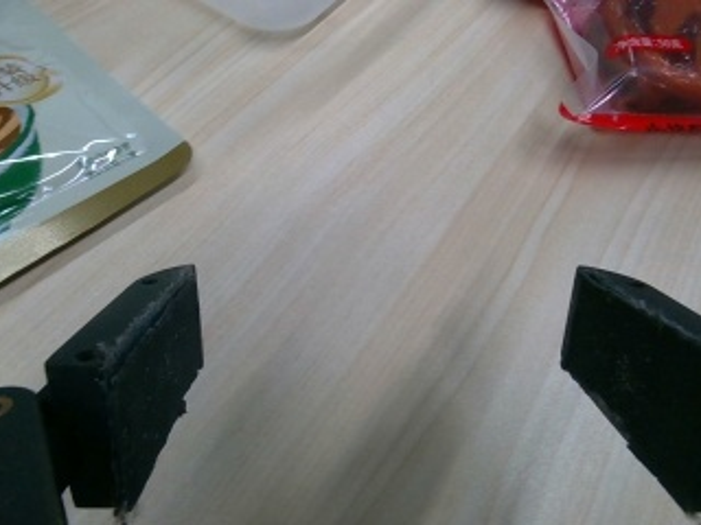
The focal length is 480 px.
The camera is separated from the point at 432,453 by 12.3 centimeters.
The depth of the point at 253,423 is 12.2 centimeters.
The front-to-back separation from the point at 675,473 back to the point at 62,259 is 6.6 centimeters.
Between the point at 250,200 and the point at 250,475, the nearer to the camera turns out to be the point at 250,475.
The range from the camera to the point at 31,47 is 16.7 centimeters.
The point at 253,423 and the point at 62,259 are 7.3 centimeters apart.
The actual distance between the point at 432,453 and the point at 250,475 is close to 4.6 centimeters.
